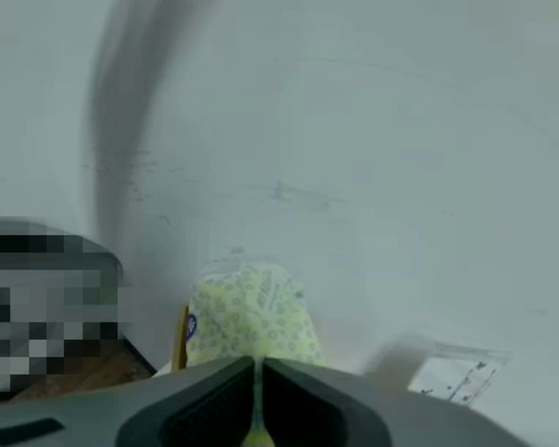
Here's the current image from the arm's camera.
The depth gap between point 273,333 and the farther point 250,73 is 5.3 cm.
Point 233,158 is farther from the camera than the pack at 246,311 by 8.1 cm.
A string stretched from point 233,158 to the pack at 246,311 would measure 14.2 cm.
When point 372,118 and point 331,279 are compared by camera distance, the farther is point 331,279.
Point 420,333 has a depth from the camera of 16.0 cm.
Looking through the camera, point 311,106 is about 15.7 cm away.
